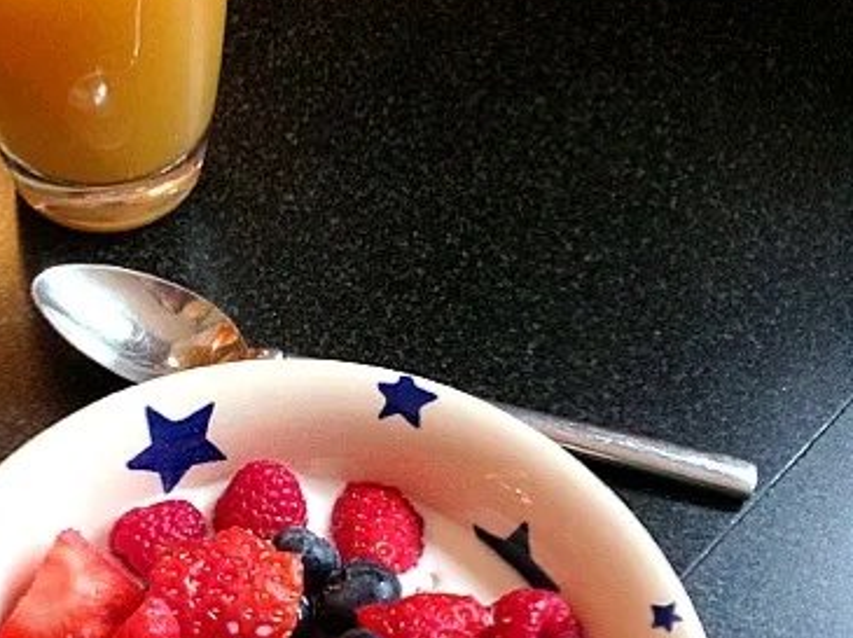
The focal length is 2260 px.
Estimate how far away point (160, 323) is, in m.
0.548
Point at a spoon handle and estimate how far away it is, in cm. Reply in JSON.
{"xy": [629, 447], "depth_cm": 53.1}
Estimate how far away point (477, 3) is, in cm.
66.3
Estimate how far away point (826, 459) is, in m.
0.548
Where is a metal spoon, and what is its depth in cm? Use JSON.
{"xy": [206, 335], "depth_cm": 54.5}
